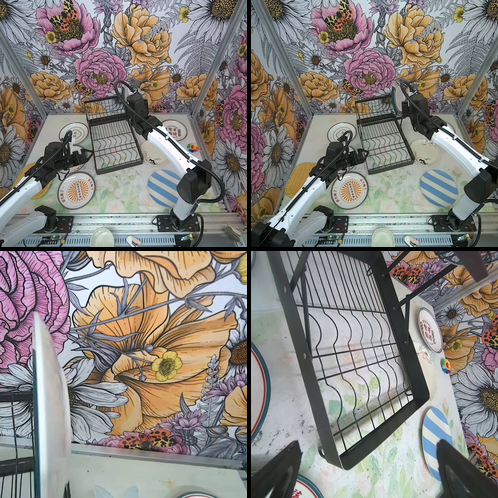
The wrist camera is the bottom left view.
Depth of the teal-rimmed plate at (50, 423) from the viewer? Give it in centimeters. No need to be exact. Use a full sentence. The depth of the teal-rimmed plate at (50, 423) is 12 cm.
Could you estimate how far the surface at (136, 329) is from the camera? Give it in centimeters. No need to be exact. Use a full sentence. The surface at (136, 329) is at a depth of 38 cm.
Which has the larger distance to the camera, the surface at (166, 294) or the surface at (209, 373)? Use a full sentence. Given the surface at (166, 294) and the surface at (209, 373), the farther one from the lens is the surface at (209, 373).
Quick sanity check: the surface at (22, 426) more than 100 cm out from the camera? no
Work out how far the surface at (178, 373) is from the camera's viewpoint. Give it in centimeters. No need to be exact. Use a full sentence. Looking through the camera, the surface at (178, 373) is about 44 cm away.
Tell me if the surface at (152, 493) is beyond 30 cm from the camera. yes
